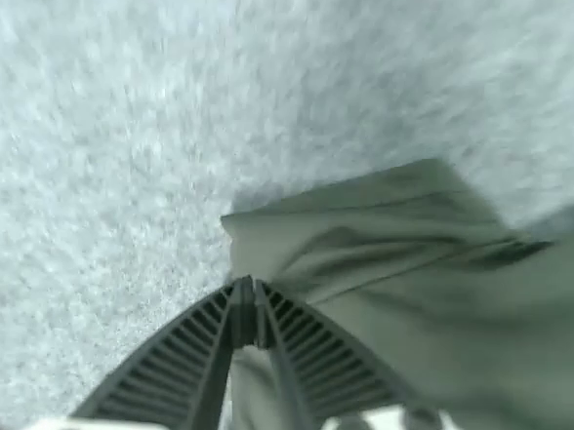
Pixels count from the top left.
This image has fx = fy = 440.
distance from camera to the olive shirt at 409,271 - 20.8 cm
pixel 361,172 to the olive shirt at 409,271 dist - 5.2 cm
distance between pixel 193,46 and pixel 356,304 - 14.6 cm
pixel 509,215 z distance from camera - 20.2 cm
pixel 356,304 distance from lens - 19.8 cm
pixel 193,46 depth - 21.5 cm
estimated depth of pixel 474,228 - 20.3 cm
